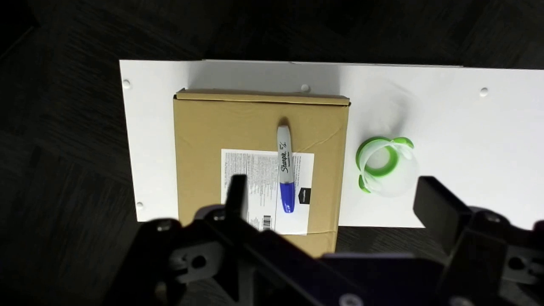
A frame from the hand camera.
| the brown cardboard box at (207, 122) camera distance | 44.9cm |
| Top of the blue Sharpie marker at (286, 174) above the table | 10.6cm |
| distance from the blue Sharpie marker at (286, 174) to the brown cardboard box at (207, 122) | 13.7cm |
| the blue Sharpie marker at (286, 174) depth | 45.8cm |
